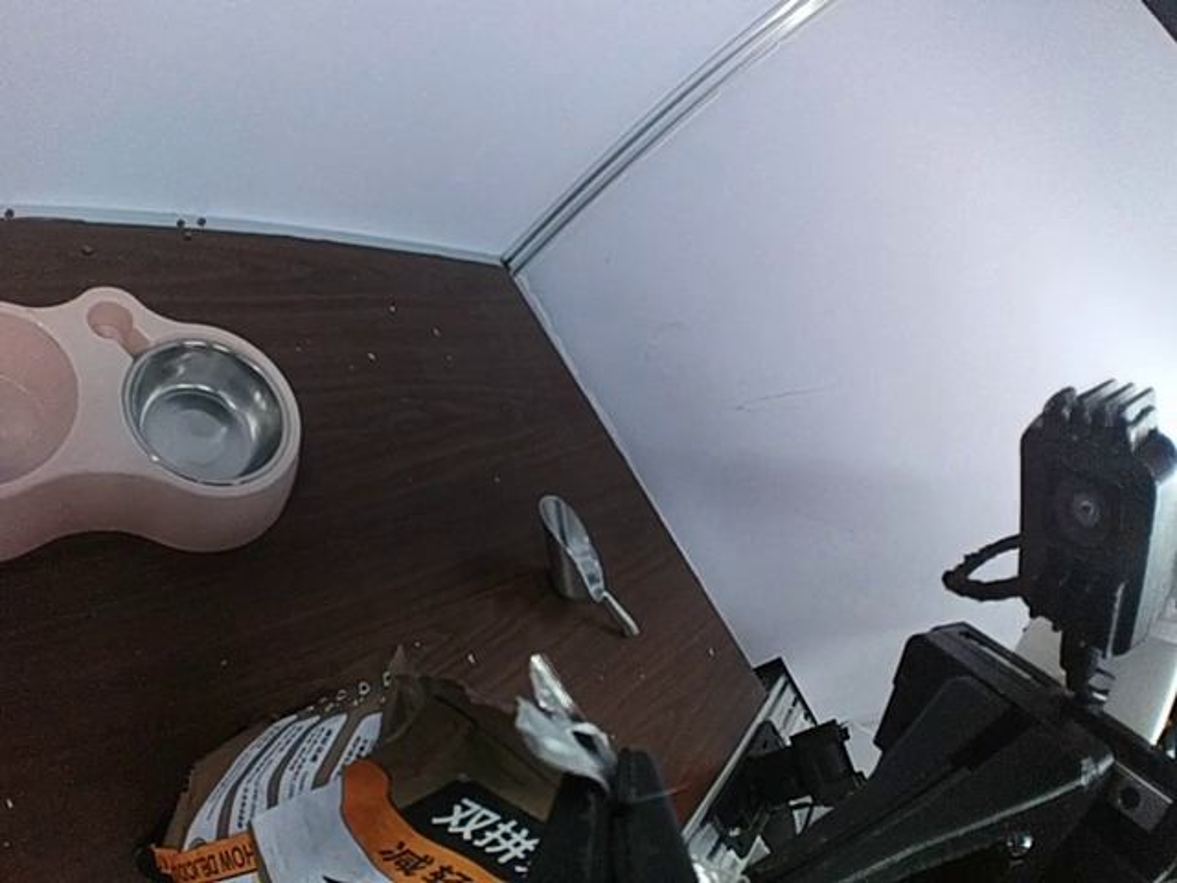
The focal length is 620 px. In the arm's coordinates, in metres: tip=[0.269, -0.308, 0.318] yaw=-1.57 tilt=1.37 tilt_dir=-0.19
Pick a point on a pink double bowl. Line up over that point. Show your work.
Pink double bowl: pixel (153, 427)
Spot straight below the gripper: (215, 871)
Gap right in the image ≈ -0.150 m
Gap up in the image ≈ 0.228 m
Image right, in the arm's axes = (cos(yaw), sin(yaw)) = (cos(-1.57), sin(-1.57)) = (0.001, -1.000)
Image up, in the arm's axes = (-sin(yaw), cos(yaw)) = (1.000, 0.001)
Move = gap right × image right + gap up × image up = -0.150 × (0.001, -1.000) + 0.228 × (1.000, 0.001) = (0.228, 0.150) m
Goal = tip + move = (0.269, -0.308) + (0.228, 0.150) = (0.497, -0.158) m
Distance to move = √(0.228² + 0.150²) = 0.273 m
Lined up before the move (within 0.02 m)? 0.273 ≥ 0.02, so no
